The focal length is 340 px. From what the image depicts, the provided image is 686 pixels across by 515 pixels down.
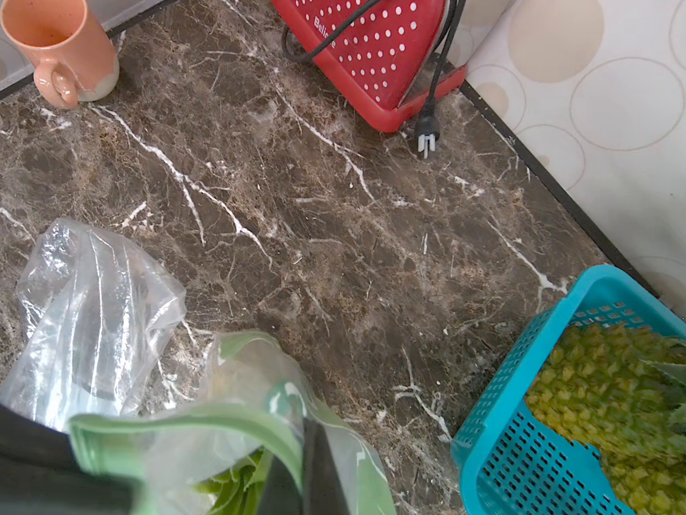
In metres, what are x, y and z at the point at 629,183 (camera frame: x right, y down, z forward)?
(0.358, -0.088, 0.475)

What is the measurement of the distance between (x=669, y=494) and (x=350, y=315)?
0.325 m

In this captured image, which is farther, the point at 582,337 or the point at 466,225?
the point at 466,225

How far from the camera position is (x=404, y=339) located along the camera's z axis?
41.9 cm

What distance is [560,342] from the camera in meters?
0.378

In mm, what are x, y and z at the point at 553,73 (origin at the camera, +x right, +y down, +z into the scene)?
(263, -218, 461)

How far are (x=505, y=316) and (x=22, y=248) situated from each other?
0.590 meters

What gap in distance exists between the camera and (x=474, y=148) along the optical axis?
19.55 inches

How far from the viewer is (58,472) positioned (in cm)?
7.3

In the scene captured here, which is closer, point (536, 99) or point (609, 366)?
point (609, 366)

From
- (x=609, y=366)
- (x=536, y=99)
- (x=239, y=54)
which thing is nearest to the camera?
(x=609, y=366)

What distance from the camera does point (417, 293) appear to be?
0.435 m

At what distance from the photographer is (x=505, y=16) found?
45.7 centimetres

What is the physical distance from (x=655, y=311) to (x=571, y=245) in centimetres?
14.2

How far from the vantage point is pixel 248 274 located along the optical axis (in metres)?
0.397

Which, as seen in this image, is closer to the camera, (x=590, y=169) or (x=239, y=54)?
(x=239, y=54)

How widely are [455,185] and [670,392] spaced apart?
0.928 ft

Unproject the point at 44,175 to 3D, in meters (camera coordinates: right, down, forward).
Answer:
(-0.371, -0.095, 0.372)

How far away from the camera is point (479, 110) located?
0.516m

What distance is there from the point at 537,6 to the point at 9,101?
26.30 inches

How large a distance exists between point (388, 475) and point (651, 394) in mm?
244

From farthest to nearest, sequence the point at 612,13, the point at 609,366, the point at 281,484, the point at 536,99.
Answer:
the point at 536,99
the point at 612,13
the point at 609,366
the point at 281,484

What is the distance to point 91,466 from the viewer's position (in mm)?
79
